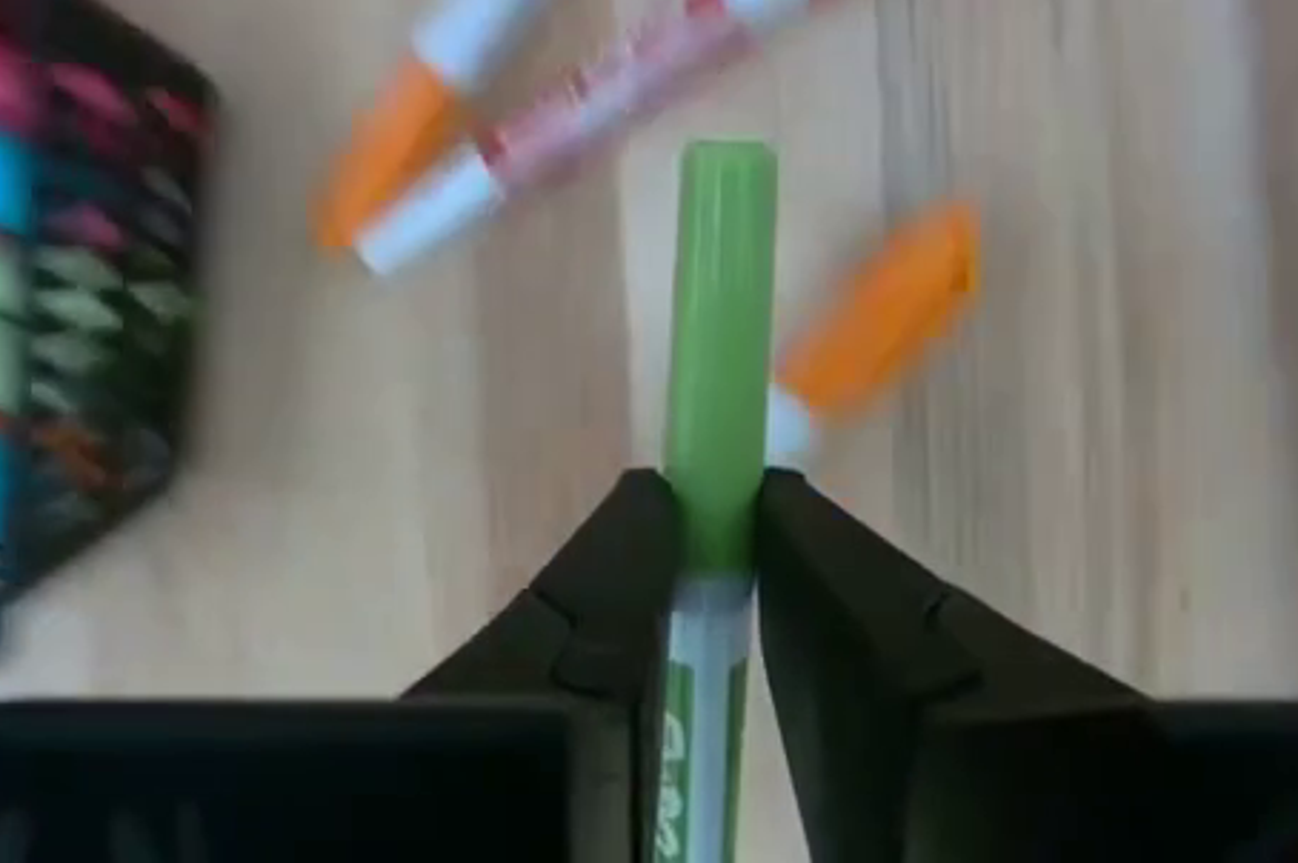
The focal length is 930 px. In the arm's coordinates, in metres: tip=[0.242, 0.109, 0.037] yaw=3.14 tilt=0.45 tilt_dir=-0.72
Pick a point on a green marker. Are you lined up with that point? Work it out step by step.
Green marker: at (713, 421)
Going straight down, the gripper lands at: (717, 518)
Error right in the image ≈ 0.003 m
Error up in the image ≈ 0.014 m
Image right, in the arm's axes = (cos(yaw), sin(yaw)) = (cos(3.14), sin(3.14)) = (-1.000, 0.002)
Image up, in the arm's axes = (-sin(yaw), cos(yaw)) = (-0.002, -1.000)
Move = error right · image right + error up · image up = 0.003 · (-1.000, 0.002) + 0.014 · (-0.002, -1.000) = (-0.003, -0.014) m
New position = tip + move = (0.242, 0.109) + (-0.003, -0.014) = (0.239, 0.095) m
Distance to move = √((-0.003)² + (-0.014)²) = 0.014 m
Lined up (within 0.02 m)? 0.014 < 0.02, so yes
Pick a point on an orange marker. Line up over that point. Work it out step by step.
Orange marker: at (907, 292)
Going straight down, the gripper lands at: (717, 518)
Error right in the image ≈ 0.018 m
Error up in the image ≈ 0.027 m
Image right, in the arm's axes = (cos(yaw), sin(yaw)) = (cos(3.14), sin(3.14)) = (-1.000, 0.002)
Image up, in the arm's axes = (-sin(yaw), cos(yaw)) = (-0.002, -1.000)
Move = error right · image right + error up · image up = 0.018 · (-1.000, 0.002) + 0.027 · (-0.002, -1.000) = (-0.018, -0.027) m
New position = tip + move = (0.242, 0.109) + (-0.018, -0.027) = (0.224, 0.082) m
Distance to move = √((-0.018)² + (-0.027)²) = 0.032 m
Lined up before the move (within 0.02 m)? 0.032 ≥ 0.02, so no
